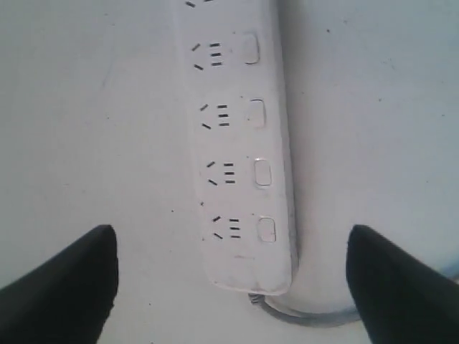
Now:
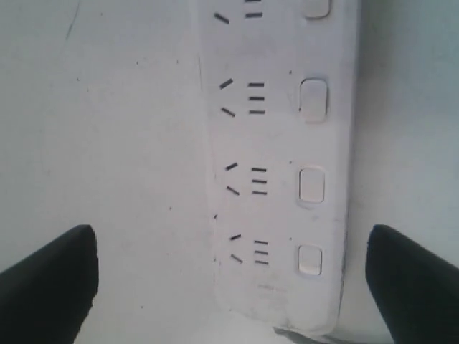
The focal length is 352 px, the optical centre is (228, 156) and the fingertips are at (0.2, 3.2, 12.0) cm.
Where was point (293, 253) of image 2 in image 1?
[256, 226]
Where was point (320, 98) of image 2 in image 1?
[260, 111]
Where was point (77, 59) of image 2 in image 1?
[108, 102]
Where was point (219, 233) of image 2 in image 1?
[204, 216]
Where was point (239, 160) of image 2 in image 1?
[215, 160]
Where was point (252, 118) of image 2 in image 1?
[221, 129]
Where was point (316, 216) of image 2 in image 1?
[267, 194]
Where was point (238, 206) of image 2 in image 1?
[216, 193]
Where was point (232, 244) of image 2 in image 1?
[214, 224]
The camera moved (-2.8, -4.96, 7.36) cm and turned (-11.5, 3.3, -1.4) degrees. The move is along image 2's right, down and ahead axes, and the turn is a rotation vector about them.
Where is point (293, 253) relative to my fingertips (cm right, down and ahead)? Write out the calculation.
In image 1: (256, 226)
Lens distortion: small
With the camera's turn undone = (256, 226) rotated by (11.5, -3.3, 1.4) degrees = (234, 155)
Parallax in y = 155 - 253 = -98 px
Pixels from centre = 155 - 156 = -1 px
Depth = (focal length * move down - pixels from centre * move ahead) / parallax = (352 * (-4.96) - (-1) * 7.36) / (-98) = (-1745.92 - (-7.36)) / (-98) = -1738.56 / (-98) = 17.7 cm
Right of the camera = (x - centre x) * depth / focal length = (293 - 228) * 17.7 / 352 = 3.3 cm
Down from the camera = (y - centre y) * depth / focal length = (253 - 156) * 17.7 / 352 = 4.9 cm
From the fingertips = (right, down, depth) - fingertips = (3.3, 4.9, 17.7) - (0.2, 3.2, 12.0) = (3.1, 1.7, 5.7) cm
Is that point where the fingertips would close? no
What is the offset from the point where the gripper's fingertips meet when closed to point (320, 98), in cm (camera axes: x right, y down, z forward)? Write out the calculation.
In image 1: (260, 111)
Lens distortion: small
With the camera's turn undone = (260, 111) rotated by (11.5, -3.3, 1.4) degrees = (243, 37)
Parallax in x = 243 - 320 = -77 px
Pixels from centre = 243 - 228 = 15 px
Depth = (focal length * move right - pixels from centre * move ahead) / parallax = (352 * (-2.8) - 15 * 7.36) / (-77) = (-985.6 - 110.4) / (-77) = -1096 / (-77) = 14.2 cm
Right of the camera = (x - centre x) * depth / focal length = (320 - 228) * 14.2 / 352 = 3.7 cm
Down from the camera = (y - centre y) * depth / focal length = (98 - 156) * 14.2 / 352 = -2.3 cm
From the fingertips = (right, down, depth) - fingertips = (3.7, -2.3, 14.2) - (0.2, 3.2, 12.0) = (3.5, -5.5, 2.2) cm
Is that point where the fingertips would close? no
